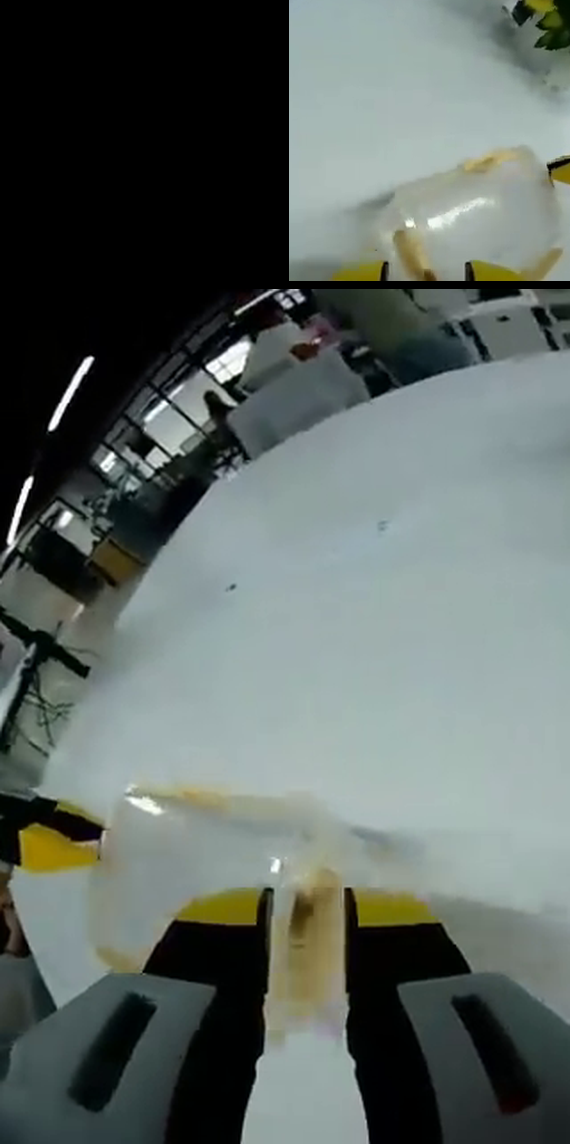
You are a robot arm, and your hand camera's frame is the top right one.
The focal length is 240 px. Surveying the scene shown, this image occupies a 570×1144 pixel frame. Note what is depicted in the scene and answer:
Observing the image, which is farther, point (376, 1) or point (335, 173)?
point (376, 1)

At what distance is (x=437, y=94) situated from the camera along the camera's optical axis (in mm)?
298

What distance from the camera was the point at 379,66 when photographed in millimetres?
265

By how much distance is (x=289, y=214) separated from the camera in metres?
0.152

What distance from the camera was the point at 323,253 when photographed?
153mm

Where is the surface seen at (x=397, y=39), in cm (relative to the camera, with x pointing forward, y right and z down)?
(30.4, -4.4, -14.0)

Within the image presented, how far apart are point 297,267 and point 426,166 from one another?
157 millimetres

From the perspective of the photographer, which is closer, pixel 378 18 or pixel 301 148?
pixel 301 148

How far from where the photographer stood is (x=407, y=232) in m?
0.125

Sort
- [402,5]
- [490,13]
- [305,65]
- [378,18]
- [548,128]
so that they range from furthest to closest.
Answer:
[490,13] > [548,128] > [402,5] > [378,18] > [305,65]

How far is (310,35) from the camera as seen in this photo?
229mm

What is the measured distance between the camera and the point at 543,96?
51.1cm

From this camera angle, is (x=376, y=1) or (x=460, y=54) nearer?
(x=376, y=1)

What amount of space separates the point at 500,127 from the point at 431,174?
158 mm

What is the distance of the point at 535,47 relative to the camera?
45.4cm

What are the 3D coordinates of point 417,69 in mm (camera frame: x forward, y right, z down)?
(299, -15, -93)

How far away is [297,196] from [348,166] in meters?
0.053

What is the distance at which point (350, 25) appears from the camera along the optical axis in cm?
26.9

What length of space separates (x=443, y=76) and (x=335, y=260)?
0.864ft

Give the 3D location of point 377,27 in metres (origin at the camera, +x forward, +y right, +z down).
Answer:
(0.294, -0.071, -0.157)

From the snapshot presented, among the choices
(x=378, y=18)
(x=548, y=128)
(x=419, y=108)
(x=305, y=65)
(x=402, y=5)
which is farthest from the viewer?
(x=548, y=128)

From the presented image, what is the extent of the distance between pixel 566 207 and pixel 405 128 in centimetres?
33.2

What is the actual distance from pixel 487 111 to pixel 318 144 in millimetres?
245
